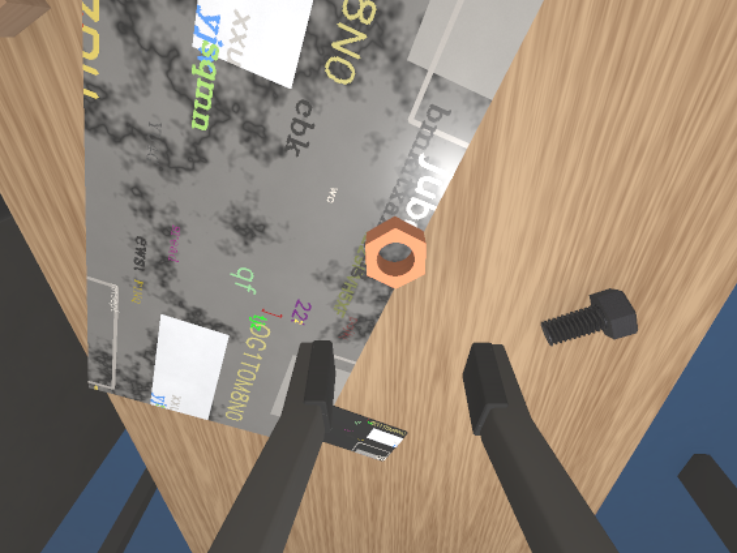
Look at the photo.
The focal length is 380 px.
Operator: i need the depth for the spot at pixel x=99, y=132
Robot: Maybe 0.230 m.
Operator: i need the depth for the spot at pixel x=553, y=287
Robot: Maybe 0.275 m.
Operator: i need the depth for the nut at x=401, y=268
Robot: Maybe 0.258 m.
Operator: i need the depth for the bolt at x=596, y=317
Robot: Maybe 0.262 m.
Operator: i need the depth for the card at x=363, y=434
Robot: Maybe 0.365 m.
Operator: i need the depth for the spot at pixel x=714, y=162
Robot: Maybe 0.228 m.
